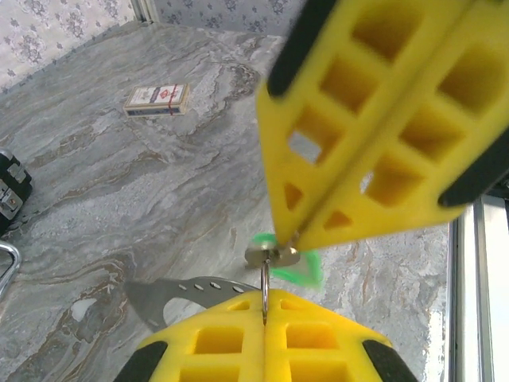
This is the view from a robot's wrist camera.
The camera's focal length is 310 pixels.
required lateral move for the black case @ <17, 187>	Left.
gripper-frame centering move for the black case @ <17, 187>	Left by 27.2 cm; down by 7.2 cm.
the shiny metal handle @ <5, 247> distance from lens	29.9 cm.
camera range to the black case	34.2 cm.
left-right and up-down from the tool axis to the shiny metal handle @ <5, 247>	Left by 24.8 cm; down by 10.6 cm.
